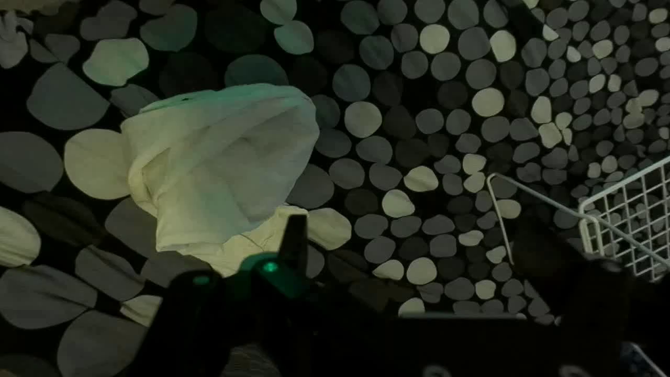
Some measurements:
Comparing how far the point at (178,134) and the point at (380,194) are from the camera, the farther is the point at (380,194).
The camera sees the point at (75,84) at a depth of 49 centimeters.
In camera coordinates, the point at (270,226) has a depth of 58 centimeters.
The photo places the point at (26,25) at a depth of 47 centimeters.
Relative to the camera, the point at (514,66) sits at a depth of 58 centimeters.
